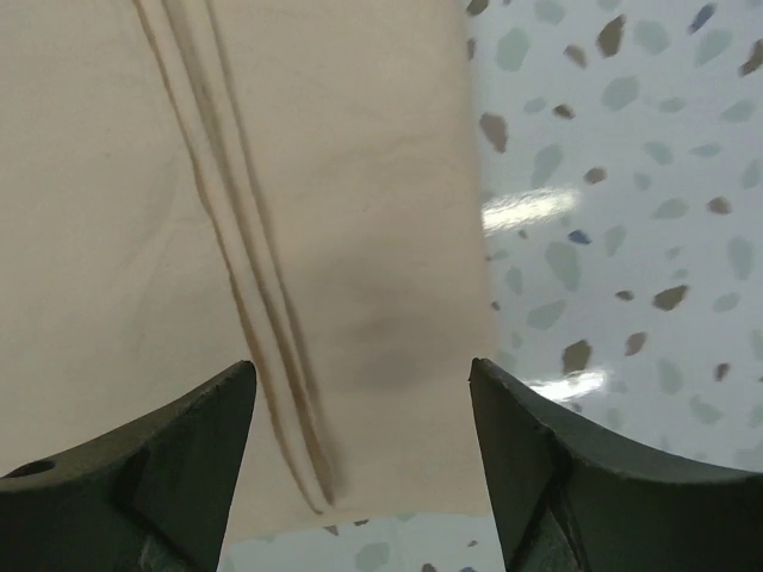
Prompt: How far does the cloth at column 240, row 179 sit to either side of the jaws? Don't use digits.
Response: Left by six centimetres

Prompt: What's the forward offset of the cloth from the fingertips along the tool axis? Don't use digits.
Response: Ten centimetres

